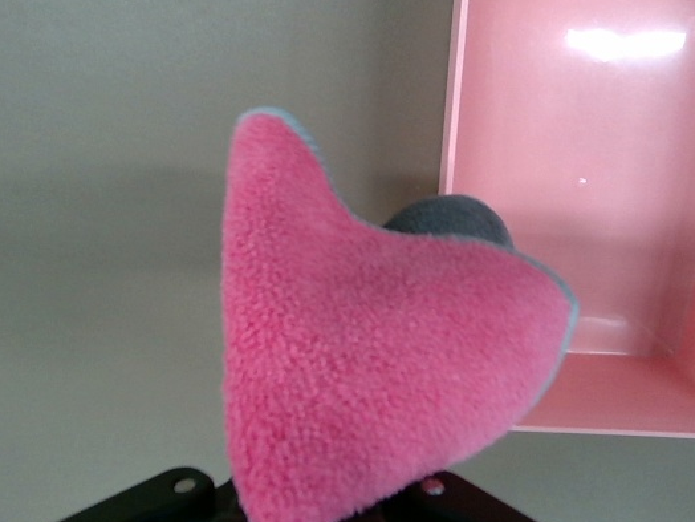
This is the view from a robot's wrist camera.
Quick sanity check: pixel x=218, y=47 more than 6.8 in out from the camera? True or false?
true
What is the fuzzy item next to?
The fuzzy item is next to a pink bin.
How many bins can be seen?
There is one bin in view.
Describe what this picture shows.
A fuzzy pink cloth with a light blue-grey edge is held up by a black gripper over a plain grey surface, with a shiny pink bin to the right.
camera to the cloth at pixel x=370, y=360 distance pls
Use a full sentence.
Measured from the camera, the cloth at pixel x=370, y=360 is 4.4 in away.
